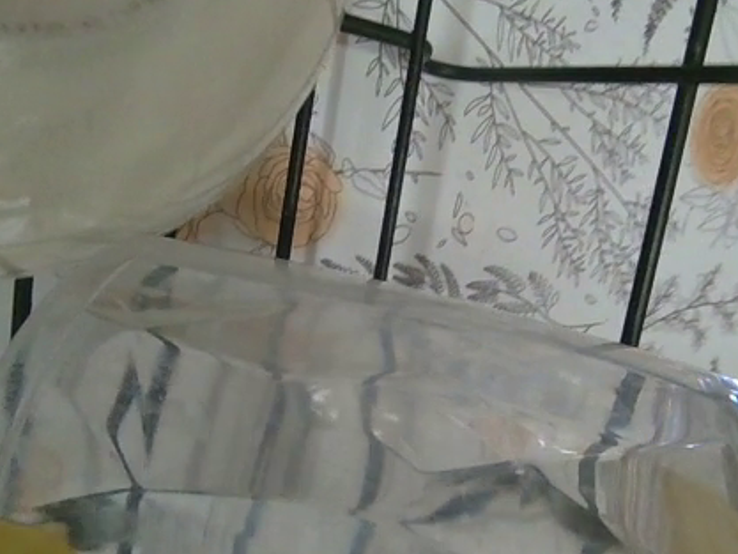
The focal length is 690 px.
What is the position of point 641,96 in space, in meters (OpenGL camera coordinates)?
(0.090, 0.060, -0.230)

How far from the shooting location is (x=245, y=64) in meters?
0.09

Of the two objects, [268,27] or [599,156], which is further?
[599,156]

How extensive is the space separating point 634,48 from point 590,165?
40 millimetres

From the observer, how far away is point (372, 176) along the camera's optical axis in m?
0.18

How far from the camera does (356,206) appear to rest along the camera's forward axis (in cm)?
18.3

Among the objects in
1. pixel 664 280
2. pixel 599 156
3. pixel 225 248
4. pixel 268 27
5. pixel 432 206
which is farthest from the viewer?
pixel 664 280

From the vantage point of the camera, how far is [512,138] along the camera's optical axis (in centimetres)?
20.5

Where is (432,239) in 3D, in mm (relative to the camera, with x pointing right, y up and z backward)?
(18, 11, -199)

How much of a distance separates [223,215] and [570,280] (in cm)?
12.3

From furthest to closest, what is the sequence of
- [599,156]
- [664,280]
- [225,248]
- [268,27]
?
[664,280] > [599,156] > [225,248] > [268,27]

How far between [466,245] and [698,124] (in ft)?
0.35

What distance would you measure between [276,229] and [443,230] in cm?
5.2

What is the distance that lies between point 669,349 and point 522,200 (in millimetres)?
101

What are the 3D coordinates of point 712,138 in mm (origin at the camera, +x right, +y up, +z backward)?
(125, 50, -254)

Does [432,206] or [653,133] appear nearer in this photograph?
[432,206]

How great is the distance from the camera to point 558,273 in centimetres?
22.8

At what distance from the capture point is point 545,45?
0.671 feet

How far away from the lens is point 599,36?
214 millimetres

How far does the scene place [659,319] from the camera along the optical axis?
260mm

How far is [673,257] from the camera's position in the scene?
0.843 ft

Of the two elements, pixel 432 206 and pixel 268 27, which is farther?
pixel 432 206

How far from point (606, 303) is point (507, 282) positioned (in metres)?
0.05
